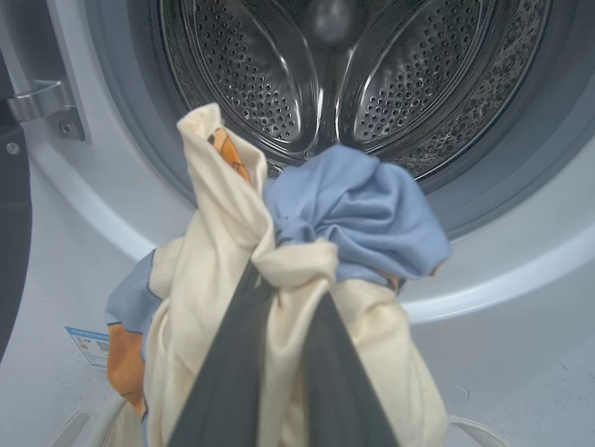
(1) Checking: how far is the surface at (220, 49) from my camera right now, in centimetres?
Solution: 49.1
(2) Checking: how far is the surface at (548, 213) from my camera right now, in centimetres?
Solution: 24.5
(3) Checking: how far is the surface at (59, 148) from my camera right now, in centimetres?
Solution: 23.2
